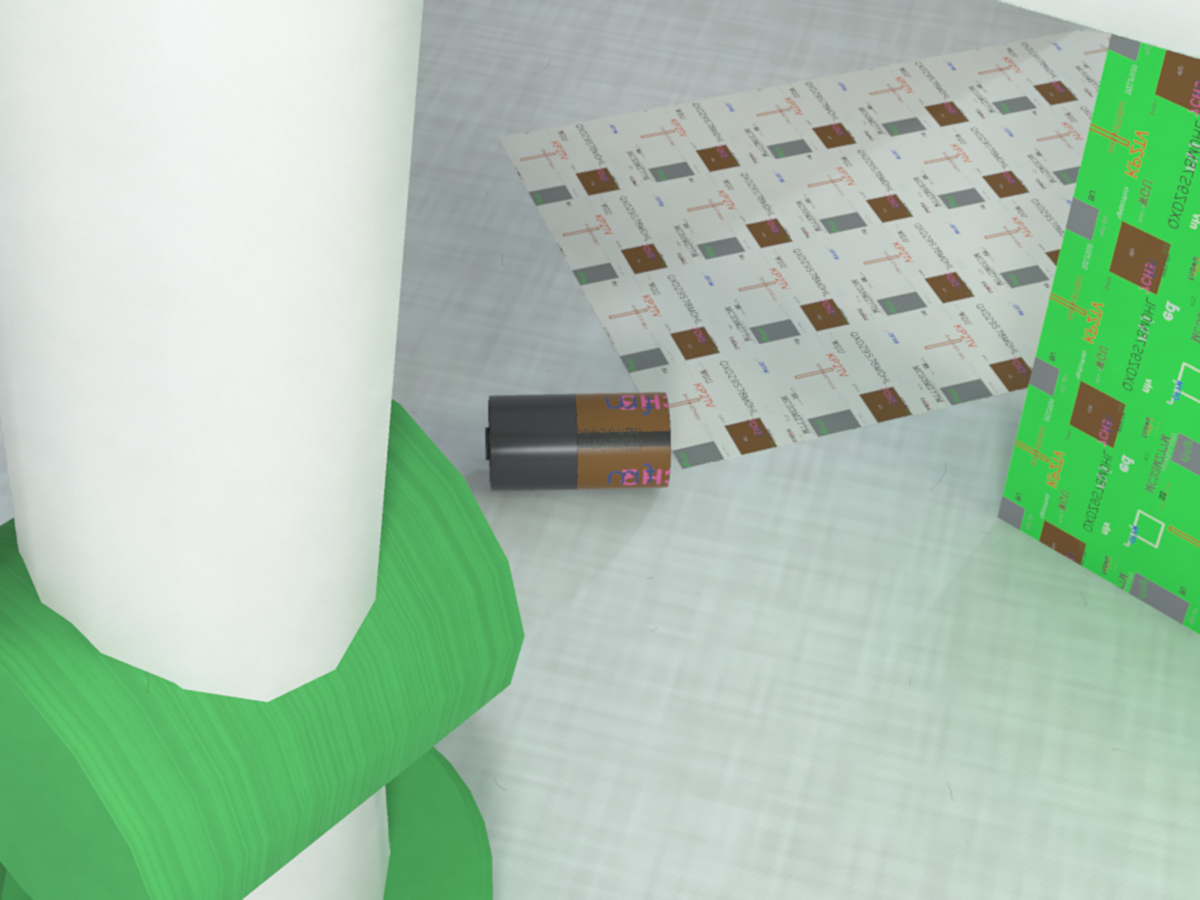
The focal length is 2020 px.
Input: is the battery thinner than 16 millimetres across
A: No B: Yes
Output: A
Input: Longest side of the battery — how long?
A: 62 millimetres B: 38 millimetres
Output: A
Input: How far is the battery from me, looking through this camera?
A: 365 millimetres B: 1254 millimetres C: 197 millimetres D: 676 millimetres
Output: D
